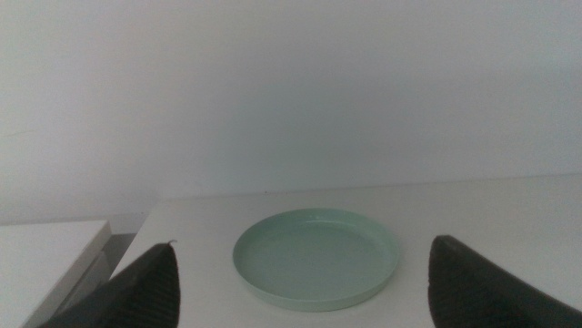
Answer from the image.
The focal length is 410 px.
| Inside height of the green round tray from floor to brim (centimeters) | 1.4 |
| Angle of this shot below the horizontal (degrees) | 20 |
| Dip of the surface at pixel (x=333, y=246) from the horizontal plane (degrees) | 1 |
